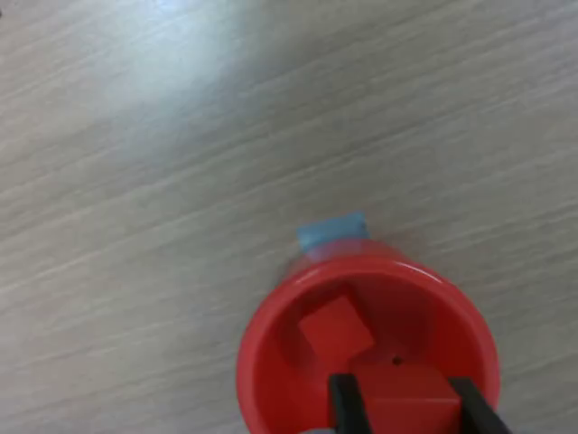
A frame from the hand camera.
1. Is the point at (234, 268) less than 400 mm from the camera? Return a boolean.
True
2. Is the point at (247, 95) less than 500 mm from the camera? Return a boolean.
True
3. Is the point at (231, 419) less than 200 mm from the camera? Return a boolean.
False
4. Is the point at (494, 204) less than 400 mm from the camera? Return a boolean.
True
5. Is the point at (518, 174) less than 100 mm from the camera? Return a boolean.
False
